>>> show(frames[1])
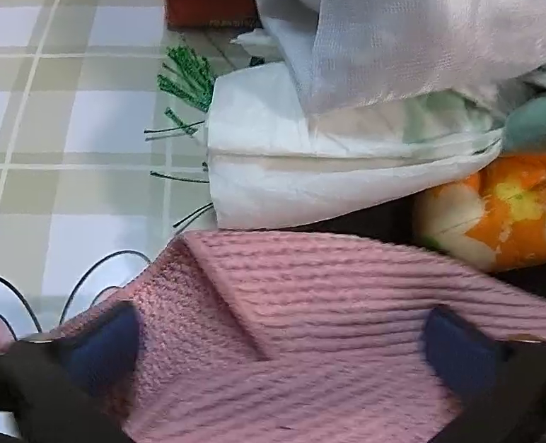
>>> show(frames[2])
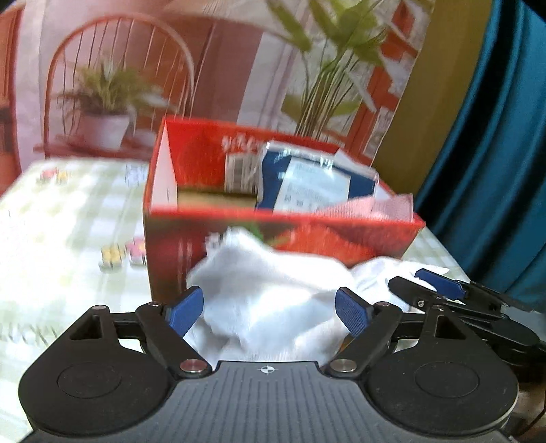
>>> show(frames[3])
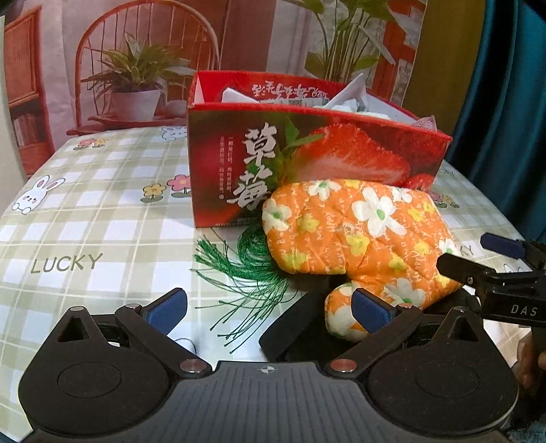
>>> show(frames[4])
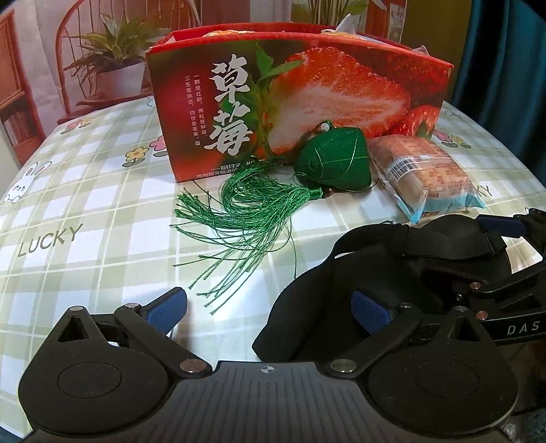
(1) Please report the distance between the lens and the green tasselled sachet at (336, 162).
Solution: 19.0 centimetres
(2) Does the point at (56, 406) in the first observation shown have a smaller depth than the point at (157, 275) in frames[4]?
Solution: yes
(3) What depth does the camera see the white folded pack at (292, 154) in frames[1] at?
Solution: 15.4 centimetres
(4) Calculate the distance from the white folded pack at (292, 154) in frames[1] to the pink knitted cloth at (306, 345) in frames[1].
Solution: 5.5 centimetres
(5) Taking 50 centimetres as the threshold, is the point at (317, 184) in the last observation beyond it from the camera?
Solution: no
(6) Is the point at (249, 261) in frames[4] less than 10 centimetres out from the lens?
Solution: no
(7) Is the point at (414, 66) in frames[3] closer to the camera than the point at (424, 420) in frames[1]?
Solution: no
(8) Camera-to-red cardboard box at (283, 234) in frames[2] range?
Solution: 21.1 centimetres
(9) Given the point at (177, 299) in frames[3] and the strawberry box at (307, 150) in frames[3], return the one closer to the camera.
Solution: the point at (177, 299) in frames[3]
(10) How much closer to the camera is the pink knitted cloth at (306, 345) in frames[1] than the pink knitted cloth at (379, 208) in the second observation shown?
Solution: 19.3 centimetres
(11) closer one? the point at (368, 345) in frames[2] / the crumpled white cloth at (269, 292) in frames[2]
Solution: the point at (368, 345) in frames[2]
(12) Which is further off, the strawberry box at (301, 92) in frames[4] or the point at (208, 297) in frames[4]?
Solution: the strawberry box at (301, 92) in frames[4]
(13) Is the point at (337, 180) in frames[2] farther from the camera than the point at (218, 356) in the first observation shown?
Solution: yes
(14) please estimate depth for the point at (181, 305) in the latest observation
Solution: 13.3 centimetres
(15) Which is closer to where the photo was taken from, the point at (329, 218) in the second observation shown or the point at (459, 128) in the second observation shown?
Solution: the point at (329, 218) in the second observation shown
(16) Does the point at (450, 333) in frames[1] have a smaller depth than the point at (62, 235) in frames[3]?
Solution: yes
